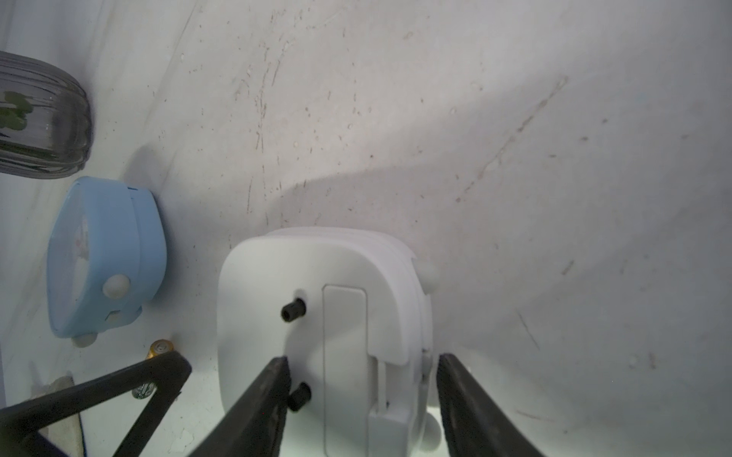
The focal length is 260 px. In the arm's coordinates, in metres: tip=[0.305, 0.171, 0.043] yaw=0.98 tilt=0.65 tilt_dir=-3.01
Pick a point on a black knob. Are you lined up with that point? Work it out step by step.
Black knob: at (298, 397)
Going straight down, the gripper lands at: (362, 368)
Error right in the picture ~ -0.020 m
Error up in the picture ~ -0.008 m
Picture right, in the arm's axes = (cos(yaw), sin(yaw)) = (cos(0.98), sin(0.98)) = (0.557, 0.830)
Picture up, in the arm's axes = (-sin(yaw), cos(yaw)) = (-0.830, 0.557)
Move = error right * picture right + error up * picture up = -0.020 * (0.557, 0.830) + (-0.008) * (-0.830, 0.557) = (-0.005, -0.021) m
Goal = tip + move = (0.305, 0.171) + (-0.005, -0.021) = (0.300, 0.150) m
Distance to move = sqrt((-0.005)**2 + (-0.021)**2) = 0.022 m
Lined up (within 0.02 m)? 0.022 >= 0.02, so no
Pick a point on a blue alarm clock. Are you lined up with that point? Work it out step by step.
Blue alarm clock: at (108, 254)
Going straight down, the gripper lands at: (362, 368)
Error right in the picture ~ -0.167 m
Error up in the picture ~ 0.031 m
Picture right, in the arm's axes = (cos(yaw), sin(yaw)) = (cos(0.98), sin(0.98)) = (0.557, 0.830)
Picture up, in the arm's axes = (-sin(yaw), cos(yaw)) = (-0.830, 0.557)
Move = error right * picture right + error up * picture up = -0.167 * (0.557, 0.830) + 0.031 * (-0.830, 0.557) = (-0.119, -0.121) m
Goal = tip + move = (0.305, 0.171) + (-0.119, -0.121) = (0.186, 0.050) m
Distance to move = sqrt((-0.119)**2 + (-0.121)**2) = 0.170 m
Lined up (within 0.02 m)? 0.170 >= 0.02, so no
